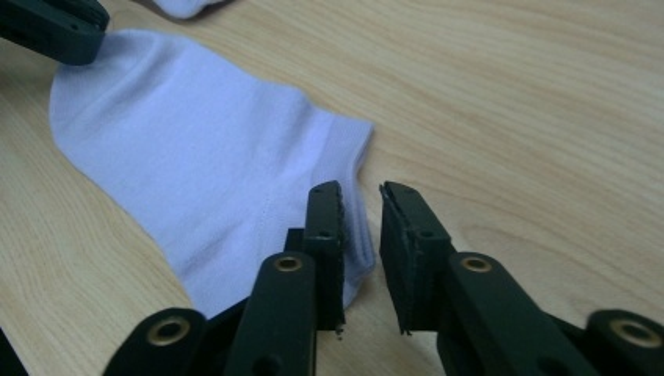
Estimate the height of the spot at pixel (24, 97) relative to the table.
Its height is 0.000 m.

